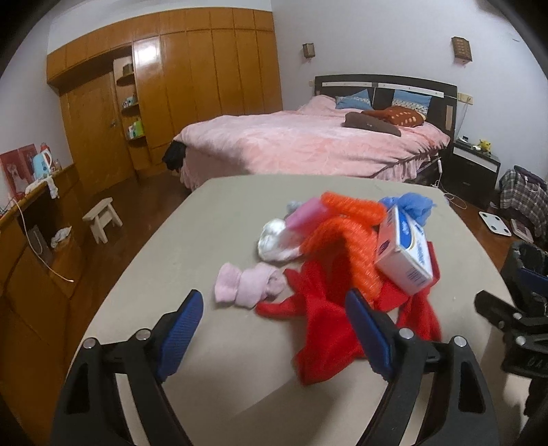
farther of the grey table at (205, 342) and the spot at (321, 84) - the spot at (321, 84)
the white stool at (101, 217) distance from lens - 125.3 cm
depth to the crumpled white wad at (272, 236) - 23.6 cm
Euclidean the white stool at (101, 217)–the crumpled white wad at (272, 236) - 171.8 cm
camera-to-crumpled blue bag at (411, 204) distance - 22.2 cm
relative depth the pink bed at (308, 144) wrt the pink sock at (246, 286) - 46.6 cm
